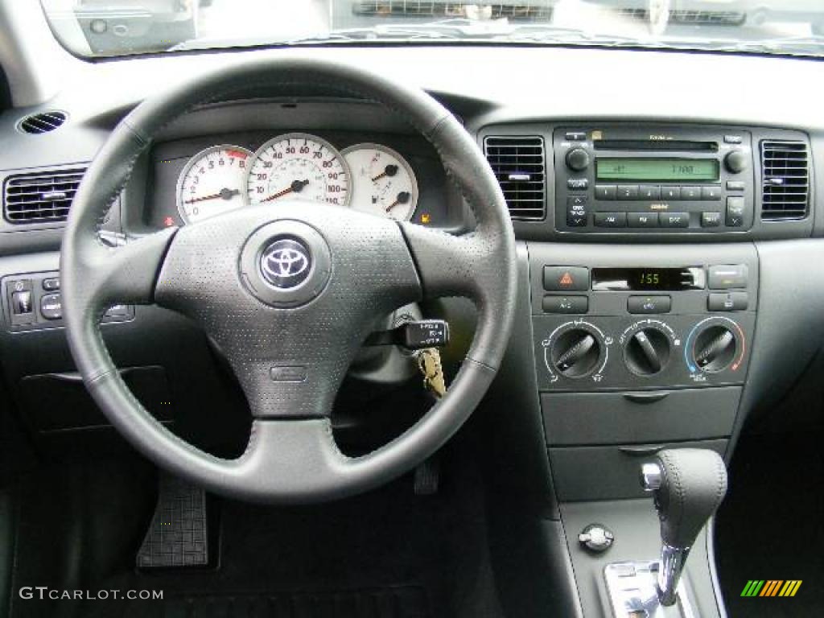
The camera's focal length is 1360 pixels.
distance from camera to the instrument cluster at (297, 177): 137.2 centimeters
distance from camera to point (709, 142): 141.1 centimeters
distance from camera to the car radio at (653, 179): 139.8 centimeters
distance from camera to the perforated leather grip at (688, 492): 123.6 centimeters
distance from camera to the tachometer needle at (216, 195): 138.1 centimeters
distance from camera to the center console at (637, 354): 141.8 centimeters
